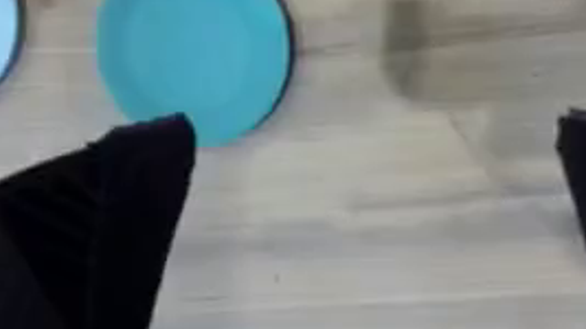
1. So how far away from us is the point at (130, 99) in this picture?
Approximately 18.8 in.
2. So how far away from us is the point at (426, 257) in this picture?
Approximately 18.2 in.
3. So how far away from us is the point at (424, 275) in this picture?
Approximately 18.3 in.
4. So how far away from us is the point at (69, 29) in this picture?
Approximately 19.1 in.
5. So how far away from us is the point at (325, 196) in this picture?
Approximately 18.4 in.
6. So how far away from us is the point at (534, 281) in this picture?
Approximately 17.6 in.
